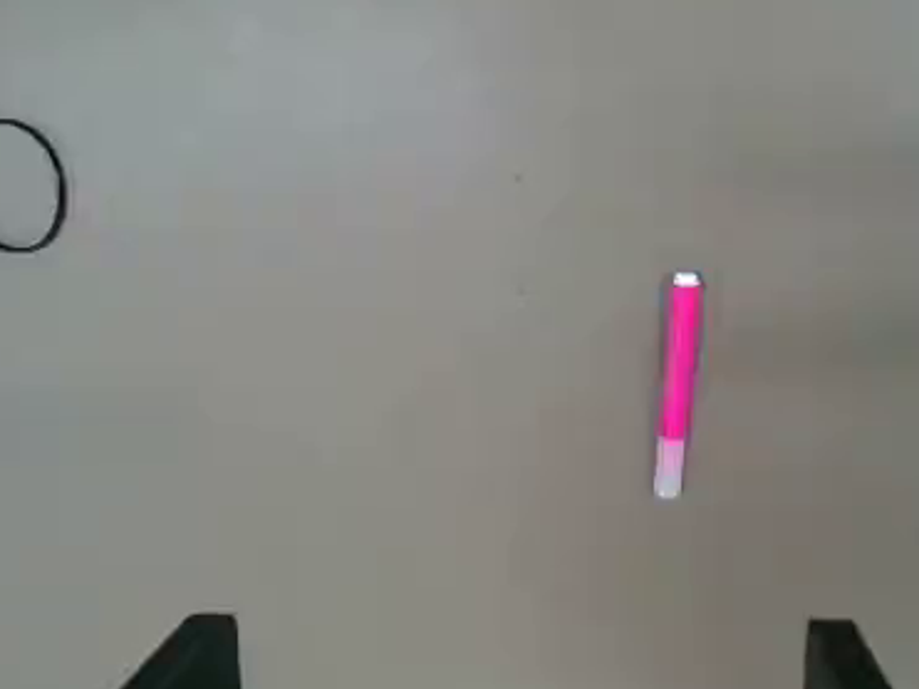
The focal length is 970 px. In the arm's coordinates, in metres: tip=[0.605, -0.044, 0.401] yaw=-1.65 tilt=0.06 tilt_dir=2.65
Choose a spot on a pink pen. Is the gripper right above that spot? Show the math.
Pink pen: at (682, 343)
Spot straight below the gripper: (593, 283)
Offset right in the image: about 0.051 m
Offset up in the image: about -0.033 m
Image right, in the arm's axes = (cos(yaw), sin(yaw)) = (cos(-1.65), sin(-1.65)) = (-0.079, -0.997)
Image up, in the arm's axes = (-sin(yaw), cos(yaw)) = (0.997, -0.079)
Move = offset right * image right + offset up * image up = 0.051 * (-0.079, -0.997) + (-0.033) * (0.997, -0.079) = (-0.037, -0.048) m
New position = tip + move = (0.605, -0.044) + (-0.037, -0.048) = (0.568, -0.092) m
Distance to move = sqrt((-0.037)^2 + (-0.048)^2) = 0.061 m
Lined up (within 0.02 m)? 0.061 >= 0.02, so no
